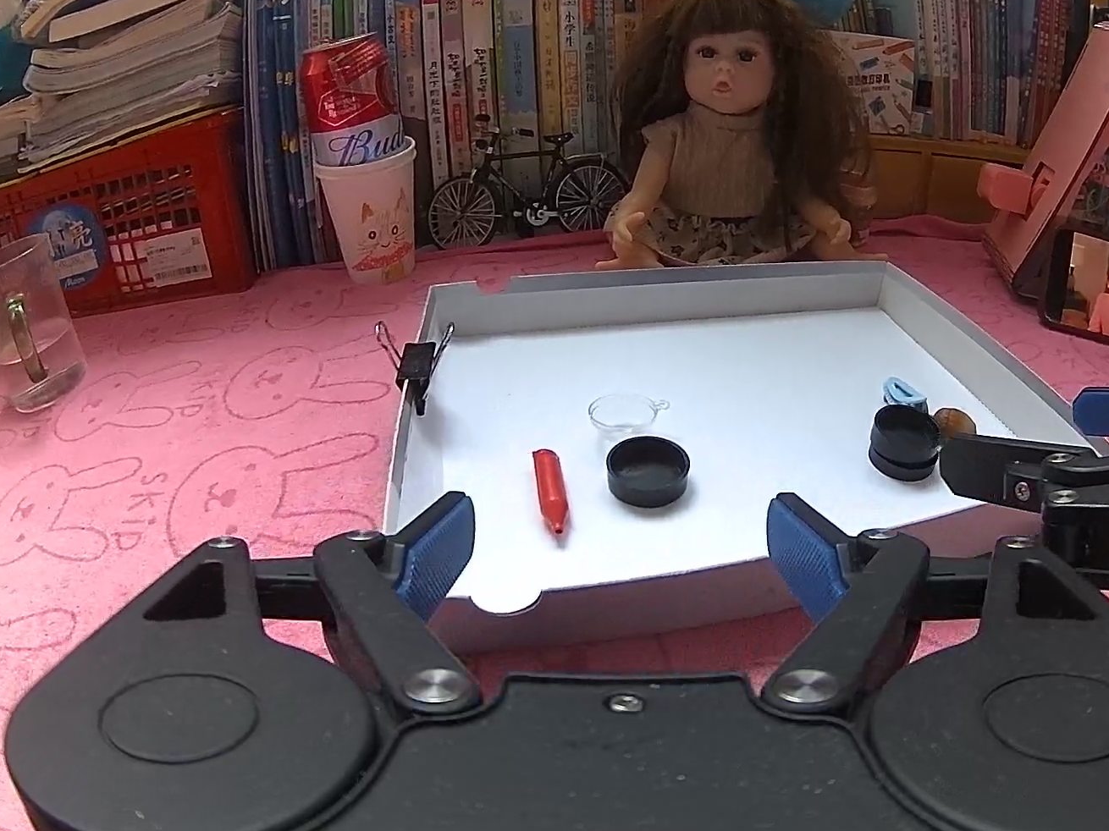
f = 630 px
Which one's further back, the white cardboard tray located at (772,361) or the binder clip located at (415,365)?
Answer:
white cardboard tray
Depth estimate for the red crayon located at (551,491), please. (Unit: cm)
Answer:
24.1
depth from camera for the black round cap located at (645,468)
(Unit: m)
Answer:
0.257
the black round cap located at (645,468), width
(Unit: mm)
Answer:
32
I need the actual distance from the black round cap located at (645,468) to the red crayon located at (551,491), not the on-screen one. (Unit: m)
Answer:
0.041
